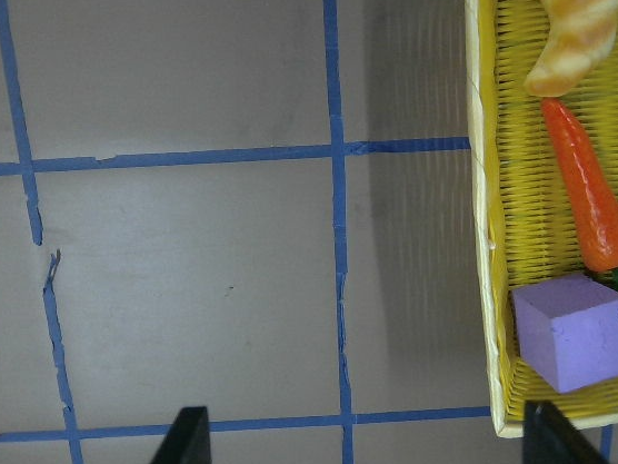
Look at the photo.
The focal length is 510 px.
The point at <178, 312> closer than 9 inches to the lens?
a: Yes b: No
b
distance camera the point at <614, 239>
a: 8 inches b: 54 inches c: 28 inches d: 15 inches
d
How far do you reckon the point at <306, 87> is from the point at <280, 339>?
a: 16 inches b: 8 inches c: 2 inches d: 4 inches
b
